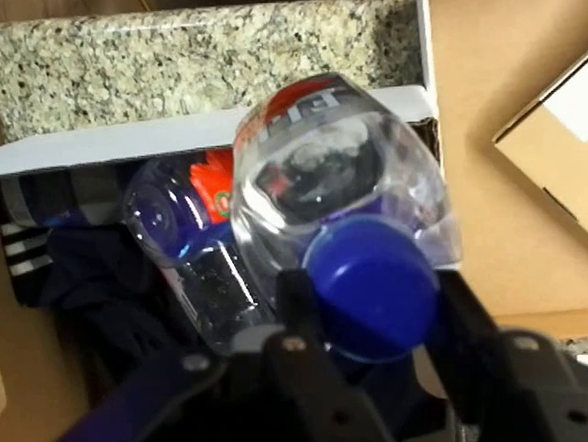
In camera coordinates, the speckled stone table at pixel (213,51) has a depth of 64.4cm.
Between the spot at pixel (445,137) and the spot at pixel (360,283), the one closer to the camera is the spot at pixel (360,283).
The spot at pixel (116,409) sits 10.4cm from the camera.
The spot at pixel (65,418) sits 67.9cm from the camera.
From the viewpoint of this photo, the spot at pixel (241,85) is 65.0cm away.
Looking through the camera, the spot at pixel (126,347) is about 65.1cm away.
